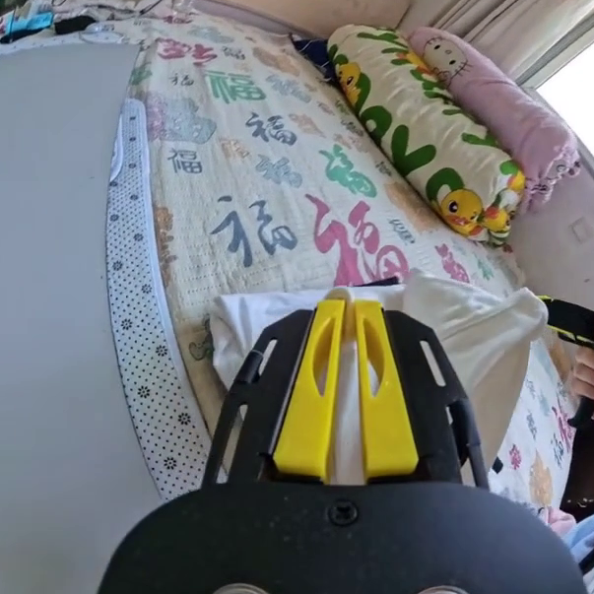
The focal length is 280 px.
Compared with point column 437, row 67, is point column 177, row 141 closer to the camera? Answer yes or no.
yes
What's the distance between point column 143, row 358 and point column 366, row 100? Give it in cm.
83.7 cm
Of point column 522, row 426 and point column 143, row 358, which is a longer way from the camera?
point column 522, row 426
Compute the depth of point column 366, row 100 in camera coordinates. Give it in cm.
67.3 cm
